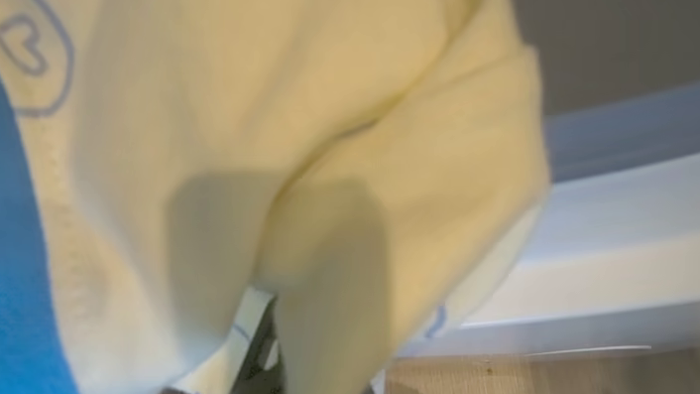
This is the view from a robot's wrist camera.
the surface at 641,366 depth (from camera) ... 44.8 centimeters
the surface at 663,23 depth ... 9.8 centimeters
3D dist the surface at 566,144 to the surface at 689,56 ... 2.5 centimeters
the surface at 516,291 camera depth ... 18.4 centimeters
